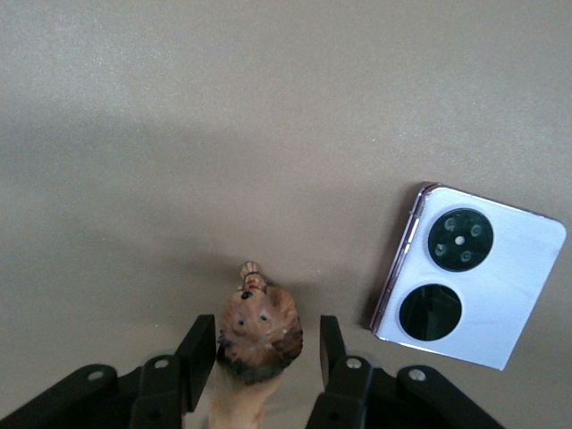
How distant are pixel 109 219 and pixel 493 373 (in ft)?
0.754

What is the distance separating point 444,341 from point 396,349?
30 millimetres

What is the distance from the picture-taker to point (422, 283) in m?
0.168

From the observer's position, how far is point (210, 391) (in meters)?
0.200

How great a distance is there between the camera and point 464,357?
6.96 inches

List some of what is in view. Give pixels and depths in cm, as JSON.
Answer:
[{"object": "lion statue", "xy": [258, 326], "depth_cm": 11.4}]

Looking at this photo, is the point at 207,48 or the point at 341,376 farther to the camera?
the point at 207,48

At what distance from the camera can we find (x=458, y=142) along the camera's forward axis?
0.559 ft

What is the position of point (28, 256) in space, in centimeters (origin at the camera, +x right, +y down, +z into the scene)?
(-14.0, 2.0, 18.5)

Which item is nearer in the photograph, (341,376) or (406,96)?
(341,376)

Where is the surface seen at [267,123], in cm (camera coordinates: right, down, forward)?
(-1.0, -4.6, 16.9)

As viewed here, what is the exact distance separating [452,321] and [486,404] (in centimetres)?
7.4

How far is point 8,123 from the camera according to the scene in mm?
170

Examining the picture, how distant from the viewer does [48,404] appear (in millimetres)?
95

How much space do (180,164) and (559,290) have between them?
212 mm

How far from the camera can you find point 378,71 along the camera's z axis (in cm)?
16.4

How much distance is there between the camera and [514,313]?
17.2 centimetres

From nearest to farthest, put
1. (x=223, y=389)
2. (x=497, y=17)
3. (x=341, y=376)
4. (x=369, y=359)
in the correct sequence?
1. (x=341, y=376)
2. (x=223, y=389)
3. (x=497, y=17)
4. (x=369, y=359)
